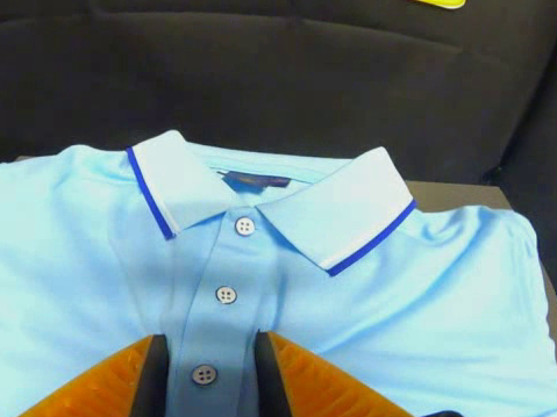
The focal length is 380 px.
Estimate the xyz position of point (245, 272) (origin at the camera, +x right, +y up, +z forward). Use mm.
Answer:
(-14, -34, 172)

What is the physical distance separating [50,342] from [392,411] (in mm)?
135

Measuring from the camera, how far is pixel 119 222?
191 millimetres

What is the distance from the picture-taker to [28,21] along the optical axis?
1.469 feet

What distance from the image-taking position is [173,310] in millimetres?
155

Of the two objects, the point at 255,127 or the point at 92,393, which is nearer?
the point at 92,393

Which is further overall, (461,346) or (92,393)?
(461,346)

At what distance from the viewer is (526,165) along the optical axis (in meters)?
0.688

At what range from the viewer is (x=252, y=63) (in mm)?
569

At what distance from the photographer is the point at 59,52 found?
0.503 metres

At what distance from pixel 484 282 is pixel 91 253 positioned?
0.201 m

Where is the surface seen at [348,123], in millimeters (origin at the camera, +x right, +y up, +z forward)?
(130, 173, 668)

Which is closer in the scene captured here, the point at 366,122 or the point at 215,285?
the point at 215,285

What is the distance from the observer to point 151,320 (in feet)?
0.498

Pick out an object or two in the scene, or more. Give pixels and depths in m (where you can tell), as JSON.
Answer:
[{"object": "table", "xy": [461, 195]}, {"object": "light blue polo shirt", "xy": [63, 301], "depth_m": 0.151}]

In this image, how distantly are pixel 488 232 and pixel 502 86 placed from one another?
594mm

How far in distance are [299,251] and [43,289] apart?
0.409 feet

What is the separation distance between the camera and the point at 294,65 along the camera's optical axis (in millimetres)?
577
